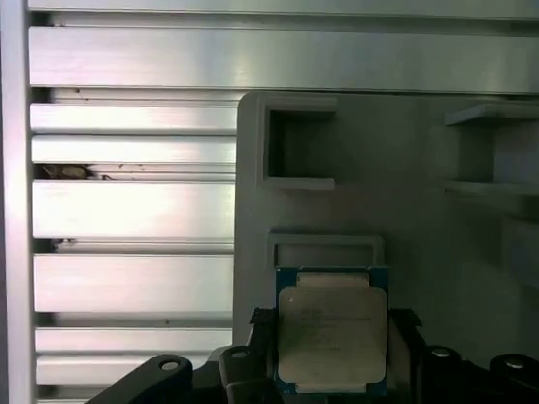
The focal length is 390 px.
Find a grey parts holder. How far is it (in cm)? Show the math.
Pixel: (507, 139)
Edges: (497, 192), (500, 104)
Apparent size = sqrt((500 - 497)^2 + (192 - 104)^2) = 88 px
Actual size ≈ 3.8 cm
Distance = focal length * actual size / apparent size = 390 * 3.8 / 88 = 16.8 cm
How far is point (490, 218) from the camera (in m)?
0.202
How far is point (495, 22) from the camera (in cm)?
20.4
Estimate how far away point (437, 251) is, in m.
0.202
